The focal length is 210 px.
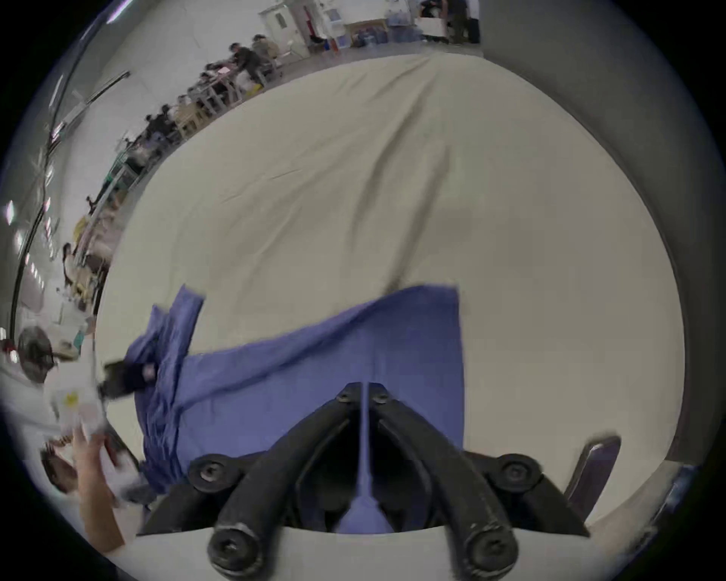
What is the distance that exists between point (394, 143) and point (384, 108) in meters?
0.147

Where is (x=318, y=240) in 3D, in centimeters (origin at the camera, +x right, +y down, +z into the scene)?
(-5.3, -6.0, 24.6)

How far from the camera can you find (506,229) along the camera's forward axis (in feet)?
0.649

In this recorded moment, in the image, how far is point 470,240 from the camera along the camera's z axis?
205 mm

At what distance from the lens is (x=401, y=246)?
0.220 m

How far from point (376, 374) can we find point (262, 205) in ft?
0.974

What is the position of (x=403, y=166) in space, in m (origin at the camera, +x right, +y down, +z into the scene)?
(0.055, -0.168, 0.257)

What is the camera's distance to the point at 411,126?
0.944 ft

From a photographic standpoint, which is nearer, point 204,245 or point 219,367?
point 219,367

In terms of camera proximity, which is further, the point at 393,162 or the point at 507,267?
the point at 393,162

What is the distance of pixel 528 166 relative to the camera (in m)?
0.216

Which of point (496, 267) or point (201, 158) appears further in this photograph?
point (201, 158)

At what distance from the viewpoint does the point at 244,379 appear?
0.692 feet

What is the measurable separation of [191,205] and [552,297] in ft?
2.241

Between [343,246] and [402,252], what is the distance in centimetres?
6.5

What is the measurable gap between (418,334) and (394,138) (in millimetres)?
305

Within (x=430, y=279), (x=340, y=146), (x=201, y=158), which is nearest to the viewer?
(x=430, y=279)

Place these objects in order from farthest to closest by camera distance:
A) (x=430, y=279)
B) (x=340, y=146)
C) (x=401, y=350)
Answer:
1. (x=340, y=146)
2. (x=430, y=279)
3. (x=401, y=350)

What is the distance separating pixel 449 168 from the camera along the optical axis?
9.47 inches

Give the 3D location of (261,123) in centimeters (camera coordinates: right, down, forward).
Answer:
(-29.7, -48.9, 45.5)

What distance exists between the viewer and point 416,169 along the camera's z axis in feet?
0.822

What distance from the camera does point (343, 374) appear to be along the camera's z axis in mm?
142

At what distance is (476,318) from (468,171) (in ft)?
0.630
